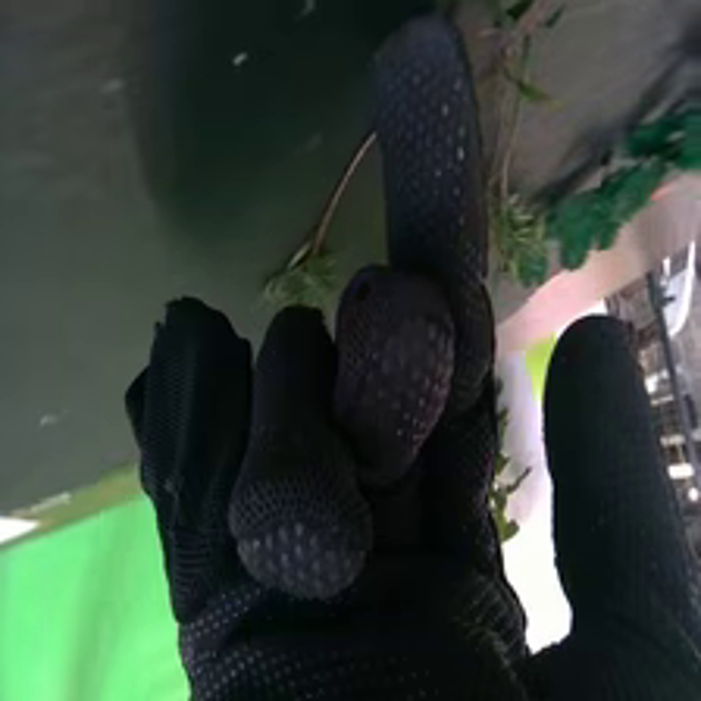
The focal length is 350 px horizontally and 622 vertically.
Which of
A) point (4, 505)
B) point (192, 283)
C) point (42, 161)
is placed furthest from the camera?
point (4, 505)

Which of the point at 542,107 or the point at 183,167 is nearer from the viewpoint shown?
the point at 183,167

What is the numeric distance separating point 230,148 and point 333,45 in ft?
0.105

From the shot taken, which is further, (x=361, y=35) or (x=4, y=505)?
(x=4, y=505)

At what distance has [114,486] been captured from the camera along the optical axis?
307mm

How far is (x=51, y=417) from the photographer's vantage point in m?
0.165

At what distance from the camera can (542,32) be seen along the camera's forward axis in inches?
4.25

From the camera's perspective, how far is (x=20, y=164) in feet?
0.254

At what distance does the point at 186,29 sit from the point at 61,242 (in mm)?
55

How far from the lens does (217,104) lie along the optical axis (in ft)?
0.278

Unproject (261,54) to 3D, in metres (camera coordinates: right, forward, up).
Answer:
(-0.021, 0.080, 0.038)

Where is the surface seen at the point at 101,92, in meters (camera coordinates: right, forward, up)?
(-0.053, 0.073, 0.030)

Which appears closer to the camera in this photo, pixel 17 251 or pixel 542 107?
pixel 17 251

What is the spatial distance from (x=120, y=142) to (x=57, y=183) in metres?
0.016

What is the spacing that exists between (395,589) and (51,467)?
9.40 inches

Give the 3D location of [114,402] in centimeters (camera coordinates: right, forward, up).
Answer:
(-12.2, 17.9, -1.5)

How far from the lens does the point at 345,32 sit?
0.084 m

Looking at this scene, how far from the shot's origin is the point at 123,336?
5.41 inches

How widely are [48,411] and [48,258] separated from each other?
88mm

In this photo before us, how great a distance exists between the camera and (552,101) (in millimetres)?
134

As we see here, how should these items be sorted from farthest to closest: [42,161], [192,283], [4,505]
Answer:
[4,505], [192,283], [42,161]

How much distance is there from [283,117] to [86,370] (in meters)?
0.114

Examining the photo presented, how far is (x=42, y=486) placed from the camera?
232 millimetres
